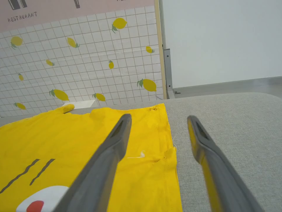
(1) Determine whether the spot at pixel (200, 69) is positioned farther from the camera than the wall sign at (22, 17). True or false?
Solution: True.
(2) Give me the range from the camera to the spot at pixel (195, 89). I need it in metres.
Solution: 1.085 m.
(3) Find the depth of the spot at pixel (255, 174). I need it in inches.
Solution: 7.3 in.
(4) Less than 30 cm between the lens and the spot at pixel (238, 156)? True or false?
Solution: True.
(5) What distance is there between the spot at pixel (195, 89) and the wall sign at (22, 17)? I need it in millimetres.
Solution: 1127 mm.
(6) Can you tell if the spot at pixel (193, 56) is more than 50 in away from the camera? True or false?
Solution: False.
